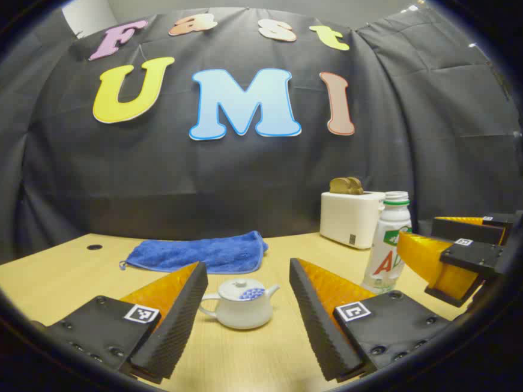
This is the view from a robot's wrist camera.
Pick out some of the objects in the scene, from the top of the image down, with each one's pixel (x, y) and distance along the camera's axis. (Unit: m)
- blue letter M: [268, 90]; 0.623 m
- yellow letter U: [107, 108]; 0.527 m
- brown letter I: [340, 123]; 0.638 m
- white toaster: [351, 220]; 0.447 m
- blue towel: [241, 254]; 0.438 m
- white teapot: [244, 303]; 0.185 m

